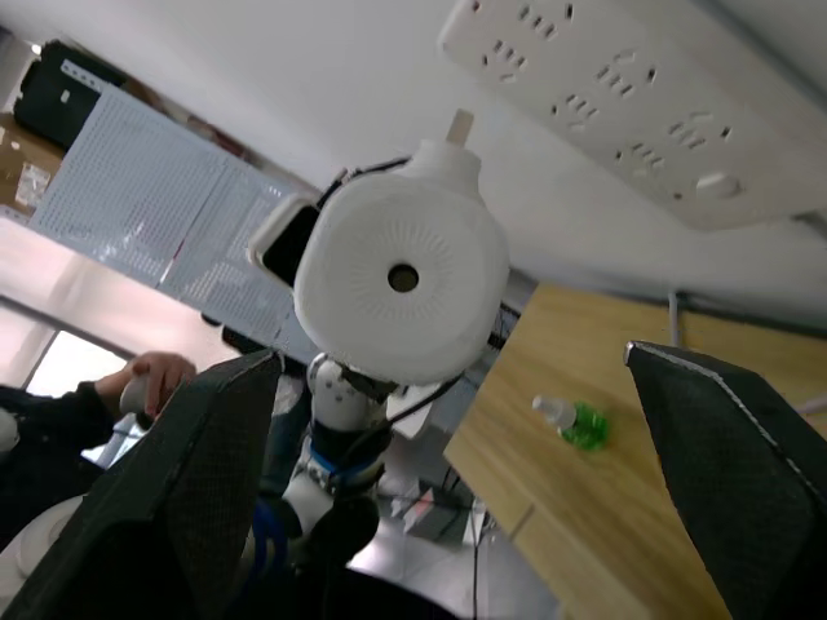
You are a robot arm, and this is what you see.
<question>i need the depth for the bottle
(in centimetres)</question>
<answer>around 55.3 centimeters</answer>
<question>How long is the bottle, measured along its longest visible side (centimetres)?</question>
<answer>around 8.8 centimeters</answer>
